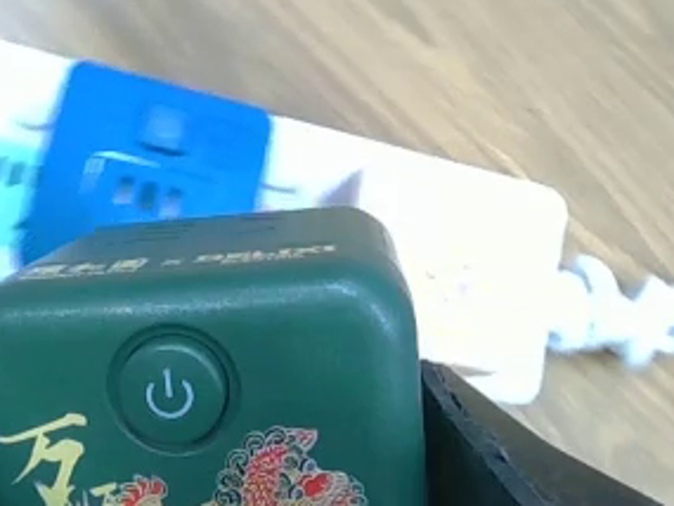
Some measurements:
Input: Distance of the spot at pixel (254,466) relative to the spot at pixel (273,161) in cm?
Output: 21.2
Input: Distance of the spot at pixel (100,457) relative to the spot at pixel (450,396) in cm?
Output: 4.8
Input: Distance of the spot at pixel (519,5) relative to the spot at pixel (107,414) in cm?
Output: 31.9
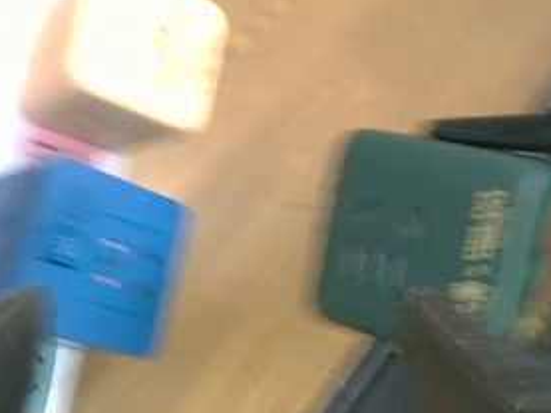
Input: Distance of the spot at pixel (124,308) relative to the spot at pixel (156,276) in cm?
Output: 1.7
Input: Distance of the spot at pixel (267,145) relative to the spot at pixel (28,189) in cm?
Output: 18.6
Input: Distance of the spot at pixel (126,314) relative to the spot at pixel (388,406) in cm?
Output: 24.4
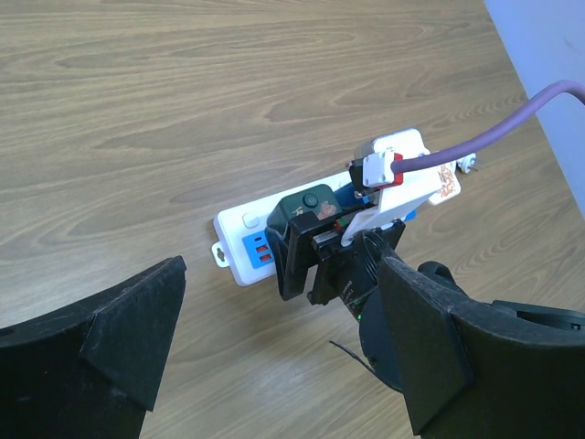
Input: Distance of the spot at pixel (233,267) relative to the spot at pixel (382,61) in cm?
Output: 39.3
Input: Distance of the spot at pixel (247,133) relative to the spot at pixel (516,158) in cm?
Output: 48.8
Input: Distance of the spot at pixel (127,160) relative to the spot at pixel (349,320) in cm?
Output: 29.9
